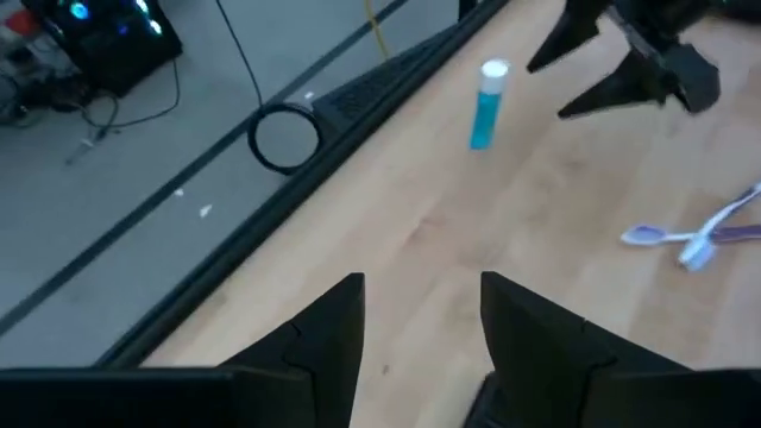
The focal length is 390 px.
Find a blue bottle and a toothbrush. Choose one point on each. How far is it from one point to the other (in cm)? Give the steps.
Blue bottle: at (495, 69), depth ≈ 34.1 cm
Toothbrush: at (698, 251), depth ≈ 30.7 cm
Difference across the image ≈ 22.2 cm
Depth difference = 34.1 − 30.7 = 3.4 cm
Total distance = √(difference across the image² + depth difference²) = √(22.2² + 3.4²) = 22.5 cm
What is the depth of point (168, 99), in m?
1.939
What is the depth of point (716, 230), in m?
0.319
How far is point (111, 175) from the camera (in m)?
1.693
